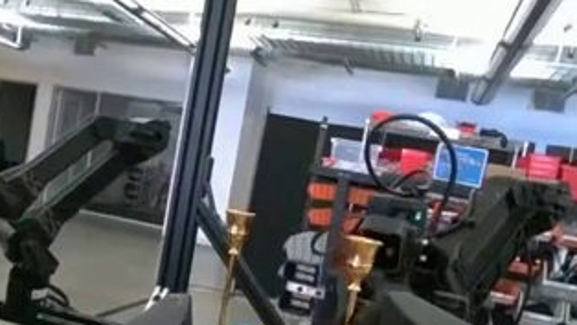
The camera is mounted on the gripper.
which farther the spot at (208, 149) or the spot at (418, 15) ... The spot at (418, 15)
dist the spot at (138, 54) to the spot at (313, 140) ... 5.5 ft
estimated depth of the spot at (313, 140) ... 15.8 ft
distance the spot at (418, 15) to the spot at (263, 208) ... 6.0 ft
